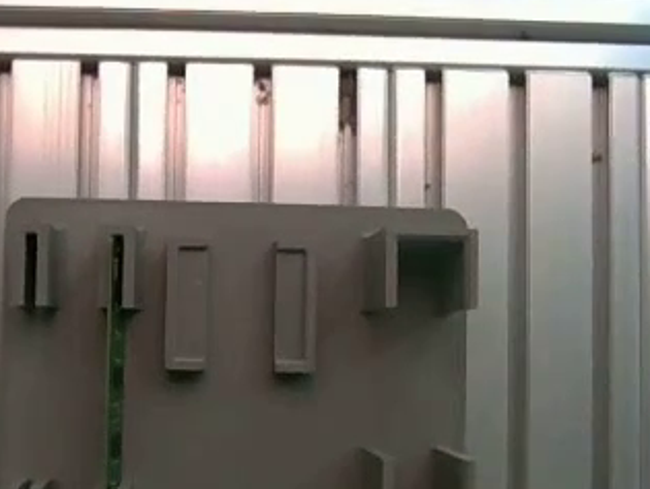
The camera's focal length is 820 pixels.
The straight-line distance between the slatted aluminium table near 630,428 and the slotted grey holder plate near 238,428 is 7 inches.
The slotted grey holder plate near 238,428 lies at roughly 14 inches from the camera.
The range from the camera to the slatted aluminium table near 630,428 is 15 inches.
Going straight from the spot at 467,145 to the spot at 93,454 covers 9 inches.
Relative to the camera, the spot at 93,454 sits at a depth of 14 inches.
Measured in 3D, the distance from the spot at 632,207 to the spot at 174,426 is 9 inches.
Seen from the camera, the spot at 351,186 lies at a depth of 15 inches.
